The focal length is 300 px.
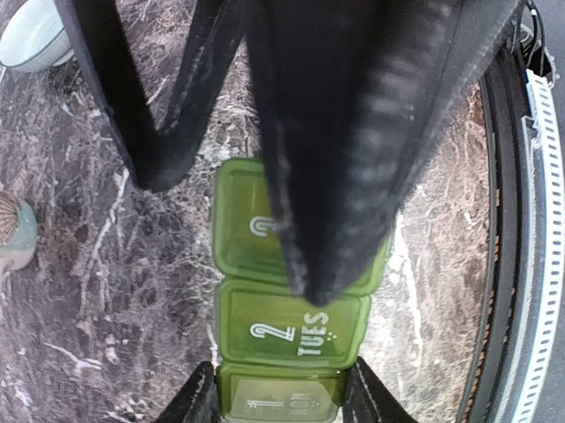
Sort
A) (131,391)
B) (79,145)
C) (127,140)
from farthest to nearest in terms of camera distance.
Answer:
(79,145), (131,391), (127,140)

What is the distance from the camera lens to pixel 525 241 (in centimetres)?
23.0

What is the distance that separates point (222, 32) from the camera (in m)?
0.074

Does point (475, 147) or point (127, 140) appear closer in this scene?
point (127, 140)

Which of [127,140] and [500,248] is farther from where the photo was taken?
[500,248]

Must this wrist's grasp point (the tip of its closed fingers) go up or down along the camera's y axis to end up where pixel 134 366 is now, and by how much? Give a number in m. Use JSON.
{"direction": "down", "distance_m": 0.079}

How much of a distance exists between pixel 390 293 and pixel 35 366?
35.4 cm

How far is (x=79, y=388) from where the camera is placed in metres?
0.216

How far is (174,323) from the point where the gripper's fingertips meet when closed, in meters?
0.161

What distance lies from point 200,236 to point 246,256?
0.170m

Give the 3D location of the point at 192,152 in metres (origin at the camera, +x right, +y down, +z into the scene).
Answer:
(-0.023, -0.017, 0.083)

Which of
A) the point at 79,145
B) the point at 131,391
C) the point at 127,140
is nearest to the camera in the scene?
the point at 127,140

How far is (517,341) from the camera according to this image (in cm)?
21.9

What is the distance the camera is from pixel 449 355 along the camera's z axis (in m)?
0.221

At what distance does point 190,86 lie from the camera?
7.5 centimetres

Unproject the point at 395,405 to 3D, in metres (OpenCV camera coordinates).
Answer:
(0.030, 0.048, 0.060)

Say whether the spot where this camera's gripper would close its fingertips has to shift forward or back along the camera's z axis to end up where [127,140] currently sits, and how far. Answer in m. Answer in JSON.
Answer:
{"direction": "back", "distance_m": 0.027}

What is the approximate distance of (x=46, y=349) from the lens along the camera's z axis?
0.219 m

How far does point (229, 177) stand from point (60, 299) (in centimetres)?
26.2

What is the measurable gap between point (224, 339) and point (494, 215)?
27.3cm

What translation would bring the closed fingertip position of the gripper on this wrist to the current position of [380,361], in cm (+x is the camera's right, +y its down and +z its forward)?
(8.5, 7.1, 13.0)

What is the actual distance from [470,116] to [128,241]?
1.098ft

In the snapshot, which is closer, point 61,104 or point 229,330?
point 229,330

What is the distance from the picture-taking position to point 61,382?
0.709 ft

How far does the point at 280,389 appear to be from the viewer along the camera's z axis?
0.269 feet

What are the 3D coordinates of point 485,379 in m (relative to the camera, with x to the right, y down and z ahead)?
(0.208, 0.165, 0.218)

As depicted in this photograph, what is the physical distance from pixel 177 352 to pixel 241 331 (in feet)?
0.595
